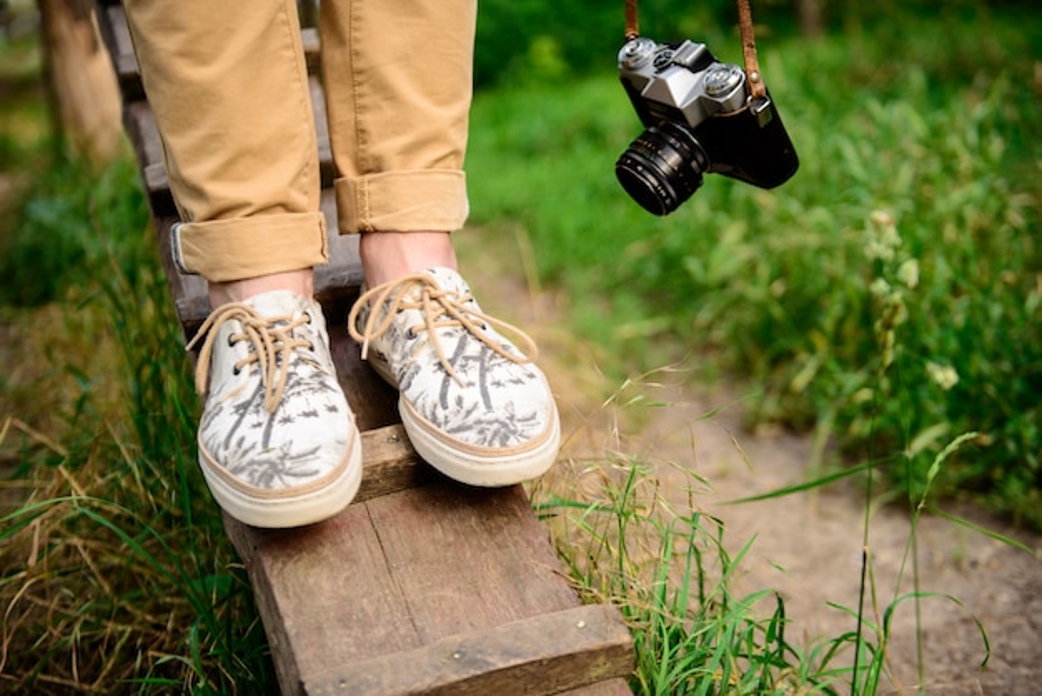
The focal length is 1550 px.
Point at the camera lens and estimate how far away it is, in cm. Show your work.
Location: (661, 169)
Edge pixels: (636, 200), (689, 134)
Apparent size = √((689 − 636)² + (200 − 134)²) = 85 px
Actual size ≈ 6.3 cm
Depth = focal length × actual size / apparent size = 1550 × 6.3 / 85 = 114.9 cm
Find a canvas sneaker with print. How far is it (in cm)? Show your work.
Location: (273, 413)
Edge pixels: (253, 297), (295, 525)
Apparent size = √((295 − 253)² + (525 − 297)²) = 232 px
Actual size ≈ 15.6 cm
Depth = focal length × actual size / apparent size = 1550 × 15.6 / 232 = 104.2 cm
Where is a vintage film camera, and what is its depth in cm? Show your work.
Location: (696, 125)
Edge pixels: (620, 72), (779, 183)
Apparent size = √((779 − 620)² + (183 − 72)²) = 194 px
Actual size ≈ 14.4 cm
Depth = focal length × actual size / apparent size = 1550 × 14.4 / 194 = 115.1 cm
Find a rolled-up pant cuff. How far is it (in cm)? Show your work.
Location: (250, 245)
Edge pixels: (173, 252), (325, 238)
Apparent size = √((325 − 173)² + (252 − 238)²) = 153 px
Actual size ≈ 10.7 cm
Depth = focal length × actual size / apparent size = 1550 × 10.7 / 153 = 108.4 cm
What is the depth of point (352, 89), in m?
1.140
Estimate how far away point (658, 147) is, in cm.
114.6
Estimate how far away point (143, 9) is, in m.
1.037
